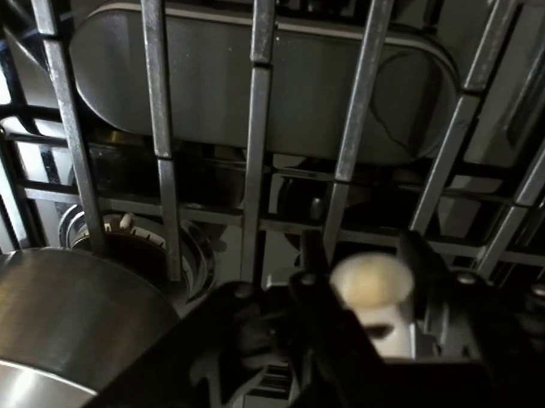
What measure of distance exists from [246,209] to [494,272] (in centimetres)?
17.7

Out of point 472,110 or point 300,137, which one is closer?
point 472,110

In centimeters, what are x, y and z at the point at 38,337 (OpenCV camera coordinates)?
(-12.2, 7.0, 23.2)

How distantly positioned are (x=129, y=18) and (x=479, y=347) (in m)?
0.23

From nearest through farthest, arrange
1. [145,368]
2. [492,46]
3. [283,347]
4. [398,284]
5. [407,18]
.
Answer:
[145,368] < [283,347] < [398,284] < [492,46] < [407,18]

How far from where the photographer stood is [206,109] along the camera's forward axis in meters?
0.27

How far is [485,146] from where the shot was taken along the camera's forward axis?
27.0cm

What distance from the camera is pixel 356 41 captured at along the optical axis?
0.768ft

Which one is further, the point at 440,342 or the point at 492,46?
the point at 492,46

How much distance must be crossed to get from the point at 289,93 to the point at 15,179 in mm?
179

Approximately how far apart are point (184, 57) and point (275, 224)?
11.2 centimetres

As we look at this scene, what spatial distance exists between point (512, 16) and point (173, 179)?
0.19m

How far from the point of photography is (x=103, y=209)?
28.5cm

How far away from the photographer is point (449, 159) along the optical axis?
0.757 ft

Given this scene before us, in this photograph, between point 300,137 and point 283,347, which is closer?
point 283,347

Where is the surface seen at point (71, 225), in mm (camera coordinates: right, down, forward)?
(-155, 17, 344)

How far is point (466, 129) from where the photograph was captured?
0.22 metres

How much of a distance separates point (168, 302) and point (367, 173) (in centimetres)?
16.5

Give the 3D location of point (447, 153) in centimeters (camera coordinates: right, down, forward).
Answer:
(9.2, -2.7, 22.9)

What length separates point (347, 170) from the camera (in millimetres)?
239

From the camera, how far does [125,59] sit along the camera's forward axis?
0.25m

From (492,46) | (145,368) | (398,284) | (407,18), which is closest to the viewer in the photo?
(145,368)

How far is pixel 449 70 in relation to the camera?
24.1 centimetres
